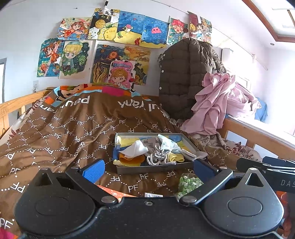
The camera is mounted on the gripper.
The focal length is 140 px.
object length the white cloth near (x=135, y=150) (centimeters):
8.4
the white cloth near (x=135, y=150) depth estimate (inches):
19.4
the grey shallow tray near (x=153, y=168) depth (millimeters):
469
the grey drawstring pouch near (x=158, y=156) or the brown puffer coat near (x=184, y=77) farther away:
brown puffer coat
